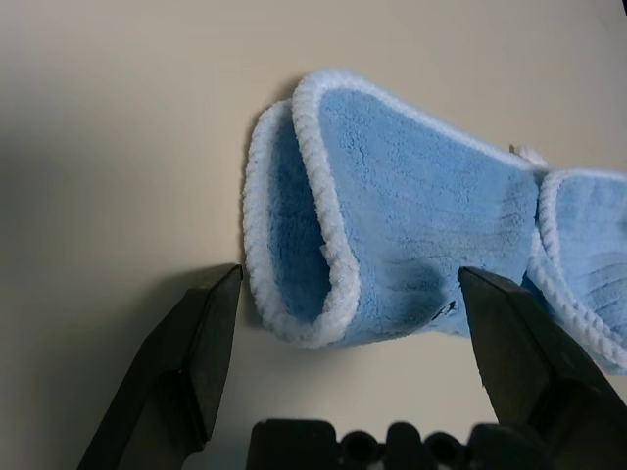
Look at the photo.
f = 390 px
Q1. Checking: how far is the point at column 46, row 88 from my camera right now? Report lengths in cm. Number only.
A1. 11.8

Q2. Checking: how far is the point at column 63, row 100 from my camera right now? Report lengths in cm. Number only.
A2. 11.9

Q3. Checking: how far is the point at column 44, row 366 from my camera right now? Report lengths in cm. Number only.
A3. 10.6

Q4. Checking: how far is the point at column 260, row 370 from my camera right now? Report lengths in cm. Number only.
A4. 15.0

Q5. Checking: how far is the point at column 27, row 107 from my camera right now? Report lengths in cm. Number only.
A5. 11.5

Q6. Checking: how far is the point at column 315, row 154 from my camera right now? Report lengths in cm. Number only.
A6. 11.5

